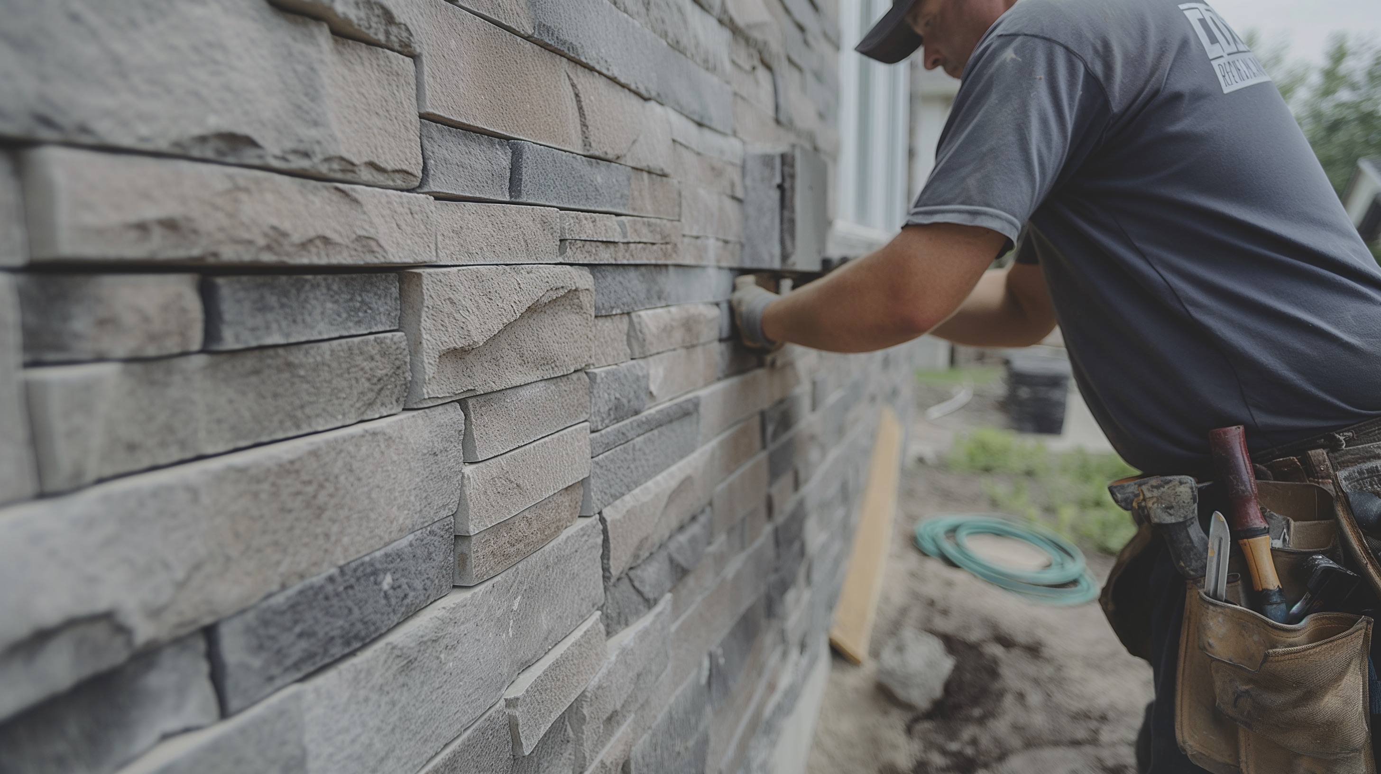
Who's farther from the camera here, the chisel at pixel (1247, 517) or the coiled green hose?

the coiled green hose

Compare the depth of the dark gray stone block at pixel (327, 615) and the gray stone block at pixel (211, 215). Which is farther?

the dark gray stone block

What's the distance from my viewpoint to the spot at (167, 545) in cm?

~51 cm

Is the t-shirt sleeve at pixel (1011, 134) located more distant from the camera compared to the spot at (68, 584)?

yes

